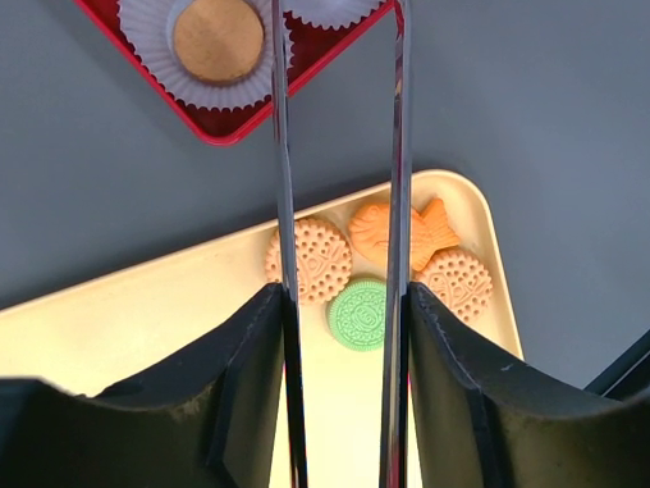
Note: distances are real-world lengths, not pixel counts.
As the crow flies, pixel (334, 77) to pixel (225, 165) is 3.0 inches.
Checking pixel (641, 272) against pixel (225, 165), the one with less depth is pixel (225, 165).
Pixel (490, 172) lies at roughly 11.3 inches from the camera.
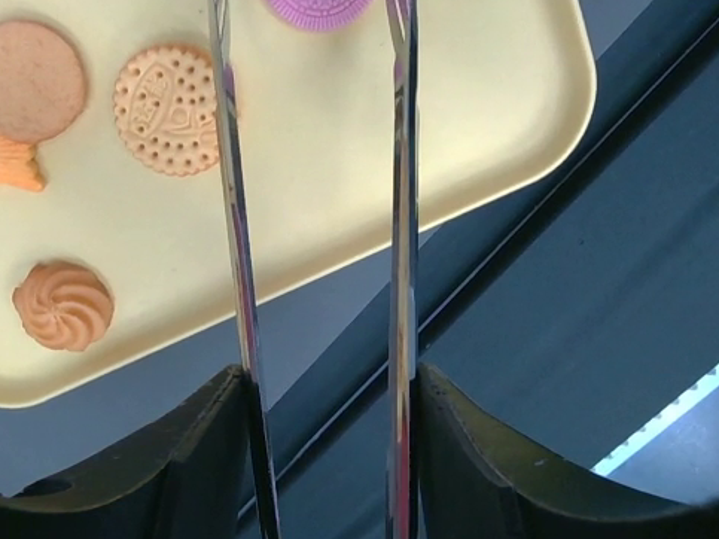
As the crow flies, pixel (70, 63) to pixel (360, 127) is 4.4 inches.
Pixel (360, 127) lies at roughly 9.3 inches from the camera.
